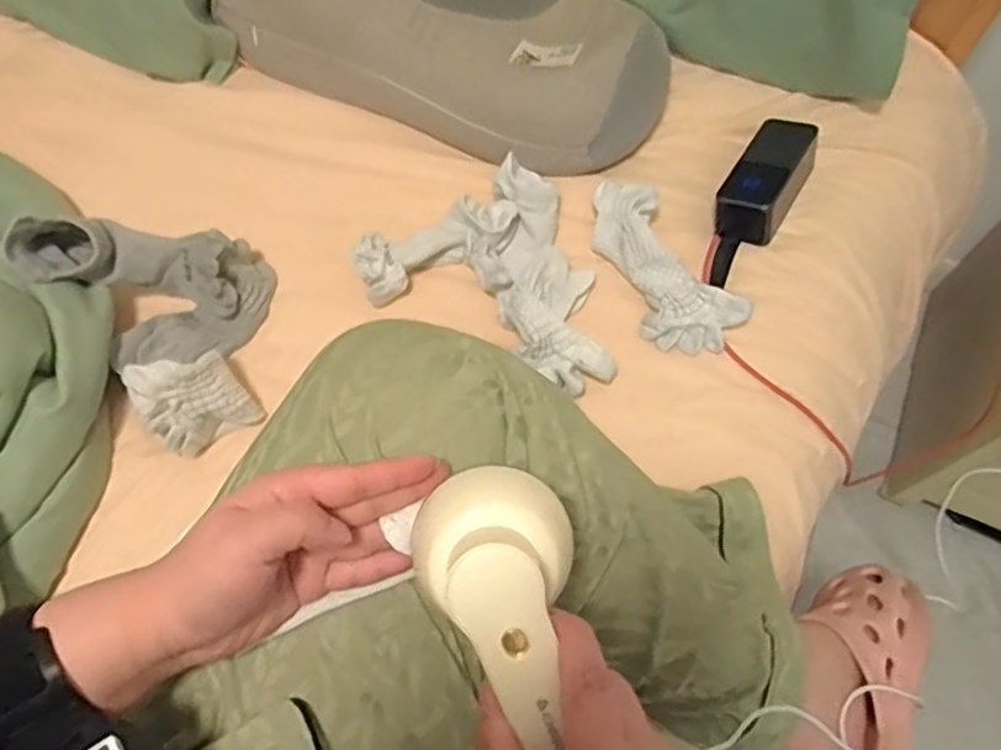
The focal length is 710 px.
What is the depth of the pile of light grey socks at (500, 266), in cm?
62.3
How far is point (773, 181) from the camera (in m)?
0.65
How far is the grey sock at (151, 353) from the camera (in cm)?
60.5
